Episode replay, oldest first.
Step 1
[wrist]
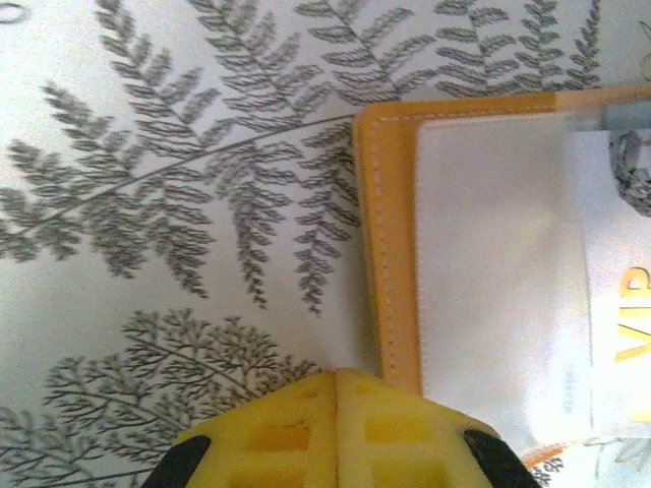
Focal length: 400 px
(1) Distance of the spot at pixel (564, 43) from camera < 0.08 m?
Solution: No
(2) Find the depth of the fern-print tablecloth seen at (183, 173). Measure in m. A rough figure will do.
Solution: About 0.08 m
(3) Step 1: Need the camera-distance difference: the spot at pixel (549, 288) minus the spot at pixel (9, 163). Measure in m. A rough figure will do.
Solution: About 0.03 m
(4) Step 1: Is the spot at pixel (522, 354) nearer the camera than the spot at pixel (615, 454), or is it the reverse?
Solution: The spot at pixel (522, 354)
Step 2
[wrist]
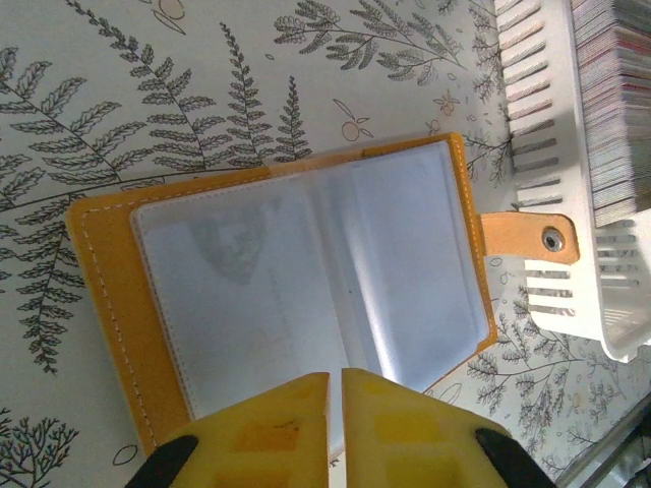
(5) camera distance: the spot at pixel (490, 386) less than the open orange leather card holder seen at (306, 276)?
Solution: No
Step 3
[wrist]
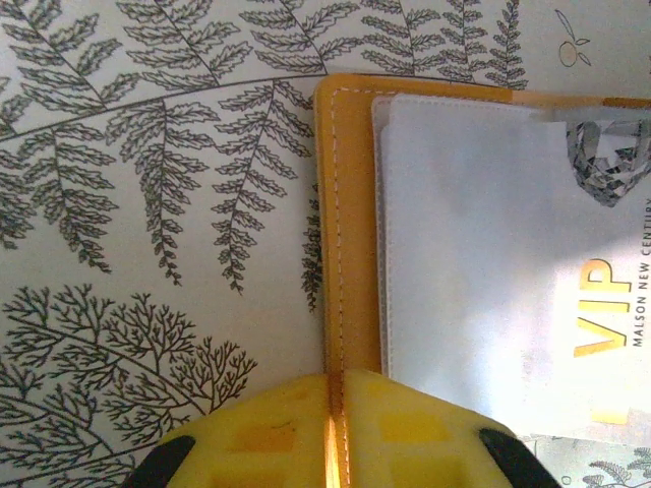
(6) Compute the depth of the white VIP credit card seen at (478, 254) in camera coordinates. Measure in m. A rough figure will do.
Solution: About 0.10 m
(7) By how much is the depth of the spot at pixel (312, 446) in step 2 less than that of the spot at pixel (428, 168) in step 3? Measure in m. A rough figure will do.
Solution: 0.03 m
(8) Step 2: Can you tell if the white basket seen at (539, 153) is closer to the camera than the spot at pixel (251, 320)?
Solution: No
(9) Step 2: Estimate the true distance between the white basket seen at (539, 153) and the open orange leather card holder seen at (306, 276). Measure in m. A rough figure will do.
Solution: About 0.15 m
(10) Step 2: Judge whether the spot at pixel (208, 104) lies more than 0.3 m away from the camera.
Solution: No
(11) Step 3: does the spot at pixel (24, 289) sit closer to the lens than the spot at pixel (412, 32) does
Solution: Yes
